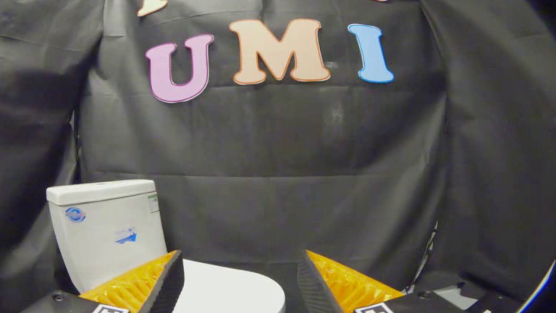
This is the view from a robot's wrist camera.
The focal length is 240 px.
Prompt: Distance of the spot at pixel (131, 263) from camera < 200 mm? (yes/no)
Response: no

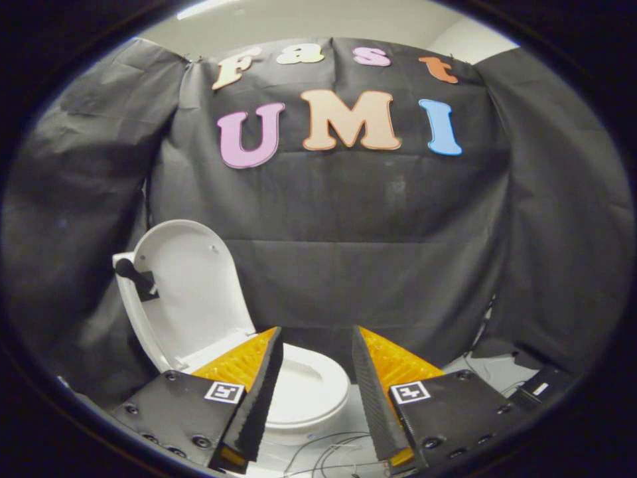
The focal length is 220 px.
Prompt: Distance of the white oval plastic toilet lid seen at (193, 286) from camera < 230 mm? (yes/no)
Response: no

